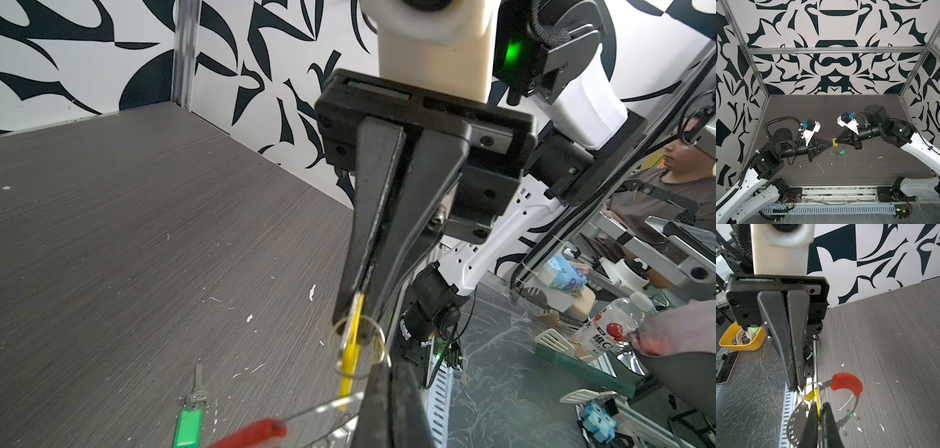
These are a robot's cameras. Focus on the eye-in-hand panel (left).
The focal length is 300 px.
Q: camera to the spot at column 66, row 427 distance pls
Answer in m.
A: Looks like 0.335 m.
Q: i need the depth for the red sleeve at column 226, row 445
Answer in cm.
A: Approximately 12.3 cm.
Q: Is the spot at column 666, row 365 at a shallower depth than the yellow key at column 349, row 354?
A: no
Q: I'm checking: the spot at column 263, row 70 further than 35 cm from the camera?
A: yes
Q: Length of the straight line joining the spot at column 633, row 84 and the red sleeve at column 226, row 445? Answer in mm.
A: My estimate is 788 mm.
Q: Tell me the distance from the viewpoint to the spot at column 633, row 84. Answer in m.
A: Somewhere near 0.524 m.
